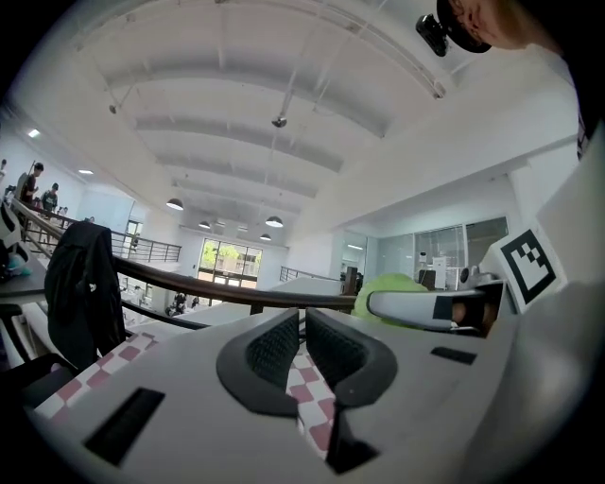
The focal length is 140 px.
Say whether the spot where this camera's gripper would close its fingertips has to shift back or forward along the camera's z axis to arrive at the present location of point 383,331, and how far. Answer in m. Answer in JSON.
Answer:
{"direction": "back", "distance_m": 0.045}

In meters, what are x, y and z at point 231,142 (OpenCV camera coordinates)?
(-1.651, -2.310, 2.764)

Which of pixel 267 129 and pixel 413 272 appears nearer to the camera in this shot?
pixel 267 129

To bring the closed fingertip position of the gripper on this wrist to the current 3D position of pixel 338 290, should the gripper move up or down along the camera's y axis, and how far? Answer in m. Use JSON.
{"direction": "down", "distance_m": 0.866}

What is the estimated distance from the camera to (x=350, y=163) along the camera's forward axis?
3.017 metres

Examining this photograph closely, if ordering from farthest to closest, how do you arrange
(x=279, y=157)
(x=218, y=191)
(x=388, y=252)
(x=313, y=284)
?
(x=218, y=191), (x=388, y=252), (x=279, y=157), (x=313, y=284)

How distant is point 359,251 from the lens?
4173mm

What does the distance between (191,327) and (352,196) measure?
3076mm

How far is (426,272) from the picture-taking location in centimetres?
118.2

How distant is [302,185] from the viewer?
4387 millimetres

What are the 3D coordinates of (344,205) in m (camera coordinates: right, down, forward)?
(0.943, -0.771, 3.020)

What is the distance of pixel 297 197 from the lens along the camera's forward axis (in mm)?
4773

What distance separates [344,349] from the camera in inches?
2.54

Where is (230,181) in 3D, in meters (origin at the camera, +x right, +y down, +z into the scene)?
(-2.342, -1.929, 4.218)

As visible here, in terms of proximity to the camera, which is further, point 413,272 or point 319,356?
point 413,272

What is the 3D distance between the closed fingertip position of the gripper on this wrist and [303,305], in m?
0.637

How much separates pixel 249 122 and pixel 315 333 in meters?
3.579

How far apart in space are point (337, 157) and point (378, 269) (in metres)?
3.375

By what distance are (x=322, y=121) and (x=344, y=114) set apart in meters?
0.534

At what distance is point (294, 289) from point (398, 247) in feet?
10.237

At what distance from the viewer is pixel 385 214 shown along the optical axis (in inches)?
87.41

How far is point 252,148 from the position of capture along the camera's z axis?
2.987 metres

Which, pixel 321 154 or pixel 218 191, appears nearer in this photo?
pixel 321 154

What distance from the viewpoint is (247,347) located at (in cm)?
5.4

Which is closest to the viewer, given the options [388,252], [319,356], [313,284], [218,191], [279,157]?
[319,356]

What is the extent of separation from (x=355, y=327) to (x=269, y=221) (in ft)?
13.628

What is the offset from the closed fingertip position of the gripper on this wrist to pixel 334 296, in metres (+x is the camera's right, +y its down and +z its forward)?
(0.176, 0.263, 0.658)
